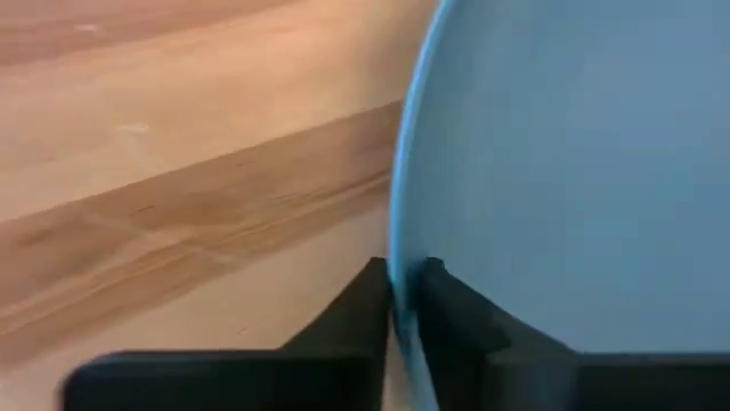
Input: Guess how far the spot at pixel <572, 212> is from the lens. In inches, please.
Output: 4.5
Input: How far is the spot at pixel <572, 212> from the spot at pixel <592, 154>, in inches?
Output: 0.7
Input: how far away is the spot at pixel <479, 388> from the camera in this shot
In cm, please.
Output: 6.1
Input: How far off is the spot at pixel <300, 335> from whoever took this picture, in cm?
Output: 6.3
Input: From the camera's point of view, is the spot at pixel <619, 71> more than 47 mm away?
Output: yes
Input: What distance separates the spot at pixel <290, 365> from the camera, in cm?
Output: 3.4
